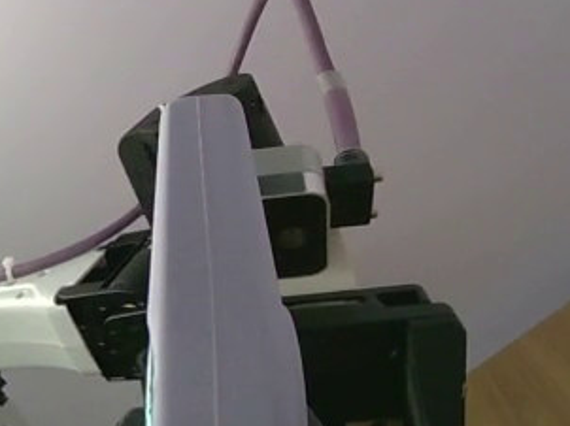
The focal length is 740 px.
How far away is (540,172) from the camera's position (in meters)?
0.82

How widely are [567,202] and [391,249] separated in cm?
19.6

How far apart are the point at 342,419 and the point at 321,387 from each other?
1.9 cm

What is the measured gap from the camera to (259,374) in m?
0.07

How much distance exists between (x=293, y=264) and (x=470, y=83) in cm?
59.8

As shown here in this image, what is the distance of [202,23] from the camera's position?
76.3 cm

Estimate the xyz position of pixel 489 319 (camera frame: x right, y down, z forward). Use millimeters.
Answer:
(228, 119, 859)

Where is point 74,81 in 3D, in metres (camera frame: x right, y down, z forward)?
(-0.225, -0.140, 0.769)

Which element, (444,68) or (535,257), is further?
(535,257)

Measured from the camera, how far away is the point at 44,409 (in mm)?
863

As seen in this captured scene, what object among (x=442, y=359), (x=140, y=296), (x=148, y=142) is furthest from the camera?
(x=140, y=296)

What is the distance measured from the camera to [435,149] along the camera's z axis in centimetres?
81.0

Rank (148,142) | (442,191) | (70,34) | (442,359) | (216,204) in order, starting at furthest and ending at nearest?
(442,191)
(70,34)
(148,142)
(442,359)
(216,204)

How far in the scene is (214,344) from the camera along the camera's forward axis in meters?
0.08

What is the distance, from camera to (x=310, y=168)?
0.23 meters

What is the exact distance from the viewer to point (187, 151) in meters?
0.10

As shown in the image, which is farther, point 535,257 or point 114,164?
point 535,257

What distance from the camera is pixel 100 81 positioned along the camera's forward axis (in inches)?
30.37

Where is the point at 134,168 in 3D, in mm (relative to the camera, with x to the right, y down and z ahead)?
(-70, -21, 341)

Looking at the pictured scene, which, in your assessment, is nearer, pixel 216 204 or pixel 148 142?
pixel 216 204

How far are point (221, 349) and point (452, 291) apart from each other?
80.2 centimetres

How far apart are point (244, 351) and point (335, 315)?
7.66 inches

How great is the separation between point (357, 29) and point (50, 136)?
13.69 inches
